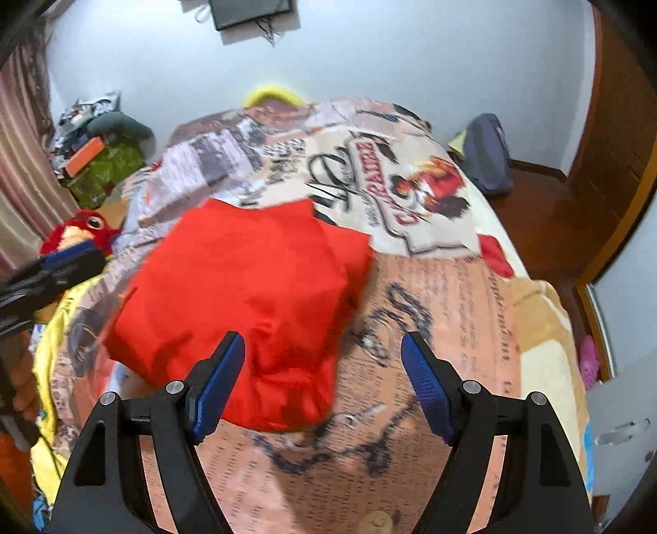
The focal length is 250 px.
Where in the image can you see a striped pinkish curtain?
(20, 164)

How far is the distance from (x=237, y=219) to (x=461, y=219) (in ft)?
1.194

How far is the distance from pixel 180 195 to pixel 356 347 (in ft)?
1.619

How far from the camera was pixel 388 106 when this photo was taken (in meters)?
0.577

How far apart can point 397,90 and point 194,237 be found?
1312mm

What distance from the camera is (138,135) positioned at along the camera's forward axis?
3.652 feet

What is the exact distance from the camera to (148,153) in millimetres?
1304

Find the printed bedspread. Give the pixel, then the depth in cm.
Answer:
(444, 328), 25.7 cm

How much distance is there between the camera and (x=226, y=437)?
6.84 inches

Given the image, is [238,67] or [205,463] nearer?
[205,463]

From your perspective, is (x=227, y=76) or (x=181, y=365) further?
(x=227, y=76)

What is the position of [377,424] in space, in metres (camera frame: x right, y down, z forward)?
(0.051, 0.136, 0.191)

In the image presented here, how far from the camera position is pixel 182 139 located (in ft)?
1.713

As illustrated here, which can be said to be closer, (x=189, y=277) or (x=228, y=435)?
(x=228, y=435)

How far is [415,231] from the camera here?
336 millimetres

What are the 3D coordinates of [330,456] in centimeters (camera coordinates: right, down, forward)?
(0.8, 15.0, 16.7)

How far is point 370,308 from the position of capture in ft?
0.915

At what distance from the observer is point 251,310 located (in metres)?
0.206

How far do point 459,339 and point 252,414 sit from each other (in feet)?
0.736

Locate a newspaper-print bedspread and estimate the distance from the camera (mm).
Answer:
(431,287), 288 mm

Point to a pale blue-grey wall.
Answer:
(390,54)
